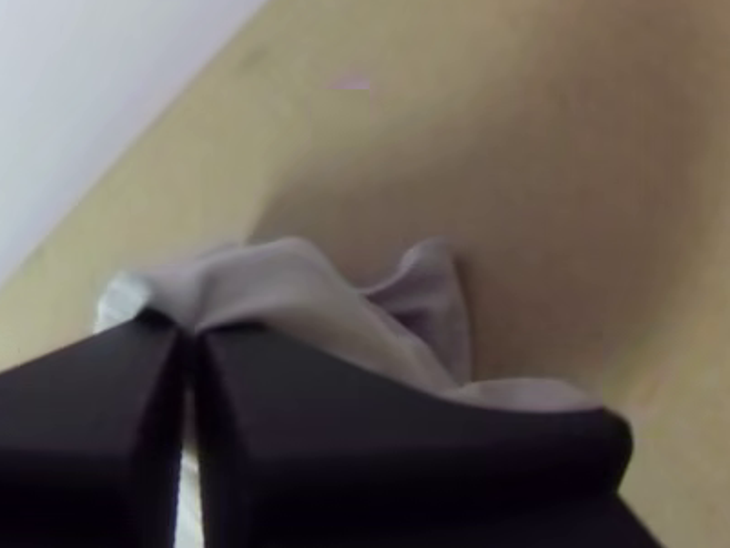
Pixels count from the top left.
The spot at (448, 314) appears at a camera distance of 32.4 centimetres.
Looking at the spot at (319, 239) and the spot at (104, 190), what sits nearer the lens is the spot at (319, 239).
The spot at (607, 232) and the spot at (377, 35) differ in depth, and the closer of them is the spot at (607, 232).
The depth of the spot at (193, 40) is 50.5 centimetres.
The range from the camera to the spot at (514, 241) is 32.0 centimetres.
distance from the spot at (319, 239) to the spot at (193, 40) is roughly 24.5 centimetres
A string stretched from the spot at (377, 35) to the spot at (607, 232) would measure 20.9 centimetres.
